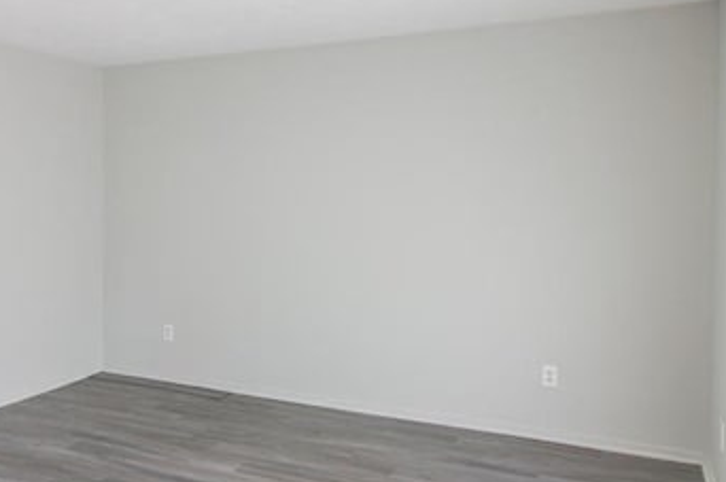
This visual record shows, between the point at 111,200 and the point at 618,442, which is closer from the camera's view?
the point at 618,442

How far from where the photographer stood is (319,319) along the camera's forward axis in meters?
4.50

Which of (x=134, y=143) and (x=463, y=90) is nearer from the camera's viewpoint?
(x=463, y=90)

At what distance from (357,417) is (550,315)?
1.43 metres

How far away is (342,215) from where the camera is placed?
439 cm

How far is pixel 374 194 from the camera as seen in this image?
14.1 feet

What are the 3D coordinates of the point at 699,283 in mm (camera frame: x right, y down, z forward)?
(1829, 230, 3631)

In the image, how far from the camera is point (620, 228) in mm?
3749

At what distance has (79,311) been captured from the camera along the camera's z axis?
5.00m

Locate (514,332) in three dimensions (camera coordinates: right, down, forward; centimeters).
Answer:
(92, 55, 399)

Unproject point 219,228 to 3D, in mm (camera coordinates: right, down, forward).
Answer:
(-1081, -97, 4763)

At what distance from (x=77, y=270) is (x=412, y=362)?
273 cm

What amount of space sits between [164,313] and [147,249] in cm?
52

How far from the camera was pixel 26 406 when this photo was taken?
14.3ft

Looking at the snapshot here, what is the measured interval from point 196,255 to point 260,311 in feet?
2.24

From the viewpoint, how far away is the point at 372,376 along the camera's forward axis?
4369 mm

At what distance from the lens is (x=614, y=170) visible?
3741 mm

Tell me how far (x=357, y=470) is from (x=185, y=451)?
1.01m

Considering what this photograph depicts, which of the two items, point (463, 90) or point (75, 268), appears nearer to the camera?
point (463, 90)

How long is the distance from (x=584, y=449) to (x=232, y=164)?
2.99 metres

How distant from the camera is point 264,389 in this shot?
15.4 ft
